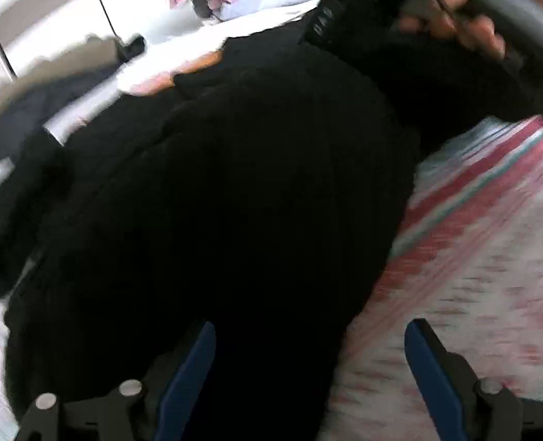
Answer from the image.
Input: Depth of point (397, 247) from the viewer?
Output: Close to 17.5 centimeters.
Input: Distance from point (347, 386) to point (105, 409)?
Output: Roughly 11.4 centimeters.
Input: How far from the camera would you say point (347, 386) is?
Output: Roughly 13.4 centimeters from the viewpoint.
Input: How far is point (501, 132) from point (149, 74)?
Output: ~67.9 centimeters
Input: Judge whether point (377, 339) lies more than 10 centimeters away from the camera. Write 1 for yes and 0 for no.
Output: 1
Input: How much distance separates the camera from point (501, 132)?
Output: It's 22.2 centimeters away.
